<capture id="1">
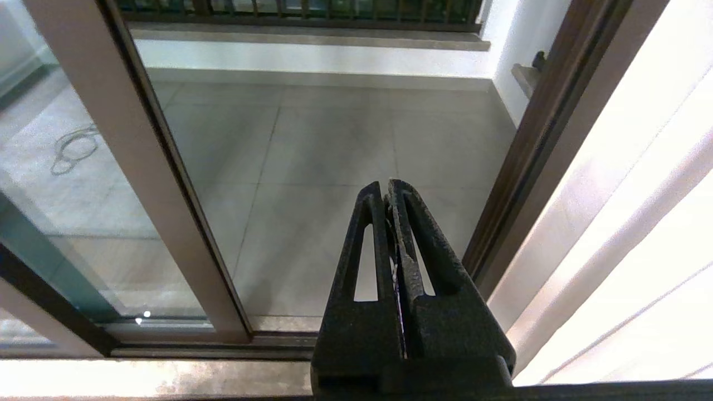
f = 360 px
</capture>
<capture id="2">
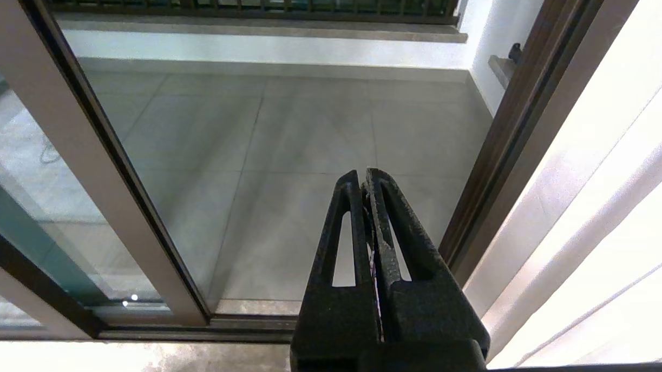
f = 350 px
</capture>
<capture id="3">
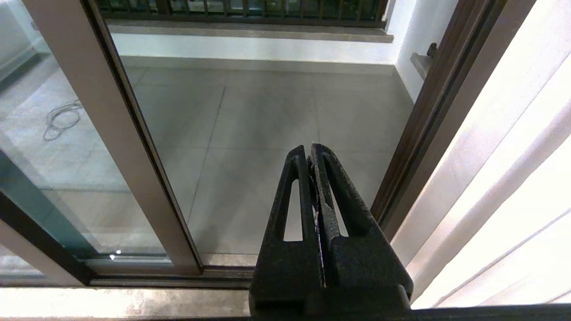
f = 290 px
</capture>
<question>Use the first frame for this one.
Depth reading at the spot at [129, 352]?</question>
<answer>4.0 ft</answer>
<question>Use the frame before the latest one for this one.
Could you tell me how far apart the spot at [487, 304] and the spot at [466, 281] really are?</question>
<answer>0.2 ft</answer>
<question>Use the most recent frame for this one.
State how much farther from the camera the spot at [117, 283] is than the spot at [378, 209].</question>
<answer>1.4 ft</answer>
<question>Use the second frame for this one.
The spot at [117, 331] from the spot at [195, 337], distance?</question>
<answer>1.0 ft</answer>
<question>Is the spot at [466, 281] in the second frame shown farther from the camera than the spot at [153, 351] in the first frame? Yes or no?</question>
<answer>no</answer>
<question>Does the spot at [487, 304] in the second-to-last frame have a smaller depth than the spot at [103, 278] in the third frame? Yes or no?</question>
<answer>yes</answer>
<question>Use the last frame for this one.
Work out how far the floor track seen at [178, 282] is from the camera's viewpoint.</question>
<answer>3.9 ft</answer>
